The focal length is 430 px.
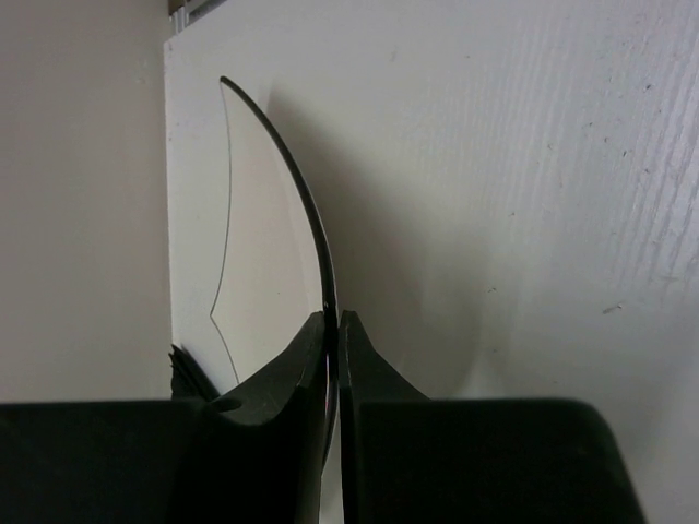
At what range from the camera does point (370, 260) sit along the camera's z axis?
0.696 feet

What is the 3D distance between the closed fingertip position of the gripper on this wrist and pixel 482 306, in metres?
0.054

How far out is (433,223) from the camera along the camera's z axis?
0.176 meters

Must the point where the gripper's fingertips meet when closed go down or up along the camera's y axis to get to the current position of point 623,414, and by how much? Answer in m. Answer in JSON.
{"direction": "down", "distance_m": 0.023}

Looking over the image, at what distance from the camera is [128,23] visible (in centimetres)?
49.5

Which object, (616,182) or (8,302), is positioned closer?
(616,182)

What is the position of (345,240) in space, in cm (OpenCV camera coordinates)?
(-0.3, -1.3, 22.8)

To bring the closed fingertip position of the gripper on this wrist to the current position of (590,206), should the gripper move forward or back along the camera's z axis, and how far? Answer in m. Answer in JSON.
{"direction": "back", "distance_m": 0.026}

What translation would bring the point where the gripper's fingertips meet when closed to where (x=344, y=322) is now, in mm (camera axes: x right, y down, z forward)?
(3, -2, -21)

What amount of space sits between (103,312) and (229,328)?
275 millimetres

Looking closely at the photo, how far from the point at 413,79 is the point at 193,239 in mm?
365

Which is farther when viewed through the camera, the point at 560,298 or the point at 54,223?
the point at 54,223

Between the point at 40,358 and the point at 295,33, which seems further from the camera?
the point at 40,358

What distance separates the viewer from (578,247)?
12.7cm

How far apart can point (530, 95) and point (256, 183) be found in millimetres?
226

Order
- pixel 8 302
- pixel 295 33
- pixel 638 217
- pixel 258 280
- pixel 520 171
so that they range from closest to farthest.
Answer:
pixel 638 217, pixel 520 171, pixel 295 33, pixel 258 280, pixel 8 302

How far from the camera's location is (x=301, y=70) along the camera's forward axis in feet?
0.841

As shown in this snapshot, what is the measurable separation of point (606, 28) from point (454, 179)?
0.065 meters

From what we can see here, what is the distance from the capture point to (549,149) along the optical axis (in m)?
0.132

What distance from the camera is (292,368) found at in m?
0.093

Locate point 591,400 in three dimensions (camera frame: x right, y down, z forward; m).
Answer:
(0.071, 0.040, 0.127)

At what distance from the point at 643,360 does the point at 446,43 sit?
0.417 feet

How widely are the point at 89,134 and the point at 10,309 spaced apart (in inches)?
8.92

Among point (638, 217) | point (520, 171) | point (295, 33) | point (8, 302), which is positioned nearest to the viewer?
point (638, 217)

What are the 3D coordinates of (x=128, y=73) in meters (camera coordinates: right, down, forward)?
(-0.267, -0.229, 0.510)

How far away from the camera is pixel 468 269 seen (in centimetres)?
16.2

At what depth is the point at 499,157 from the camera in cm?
14.7
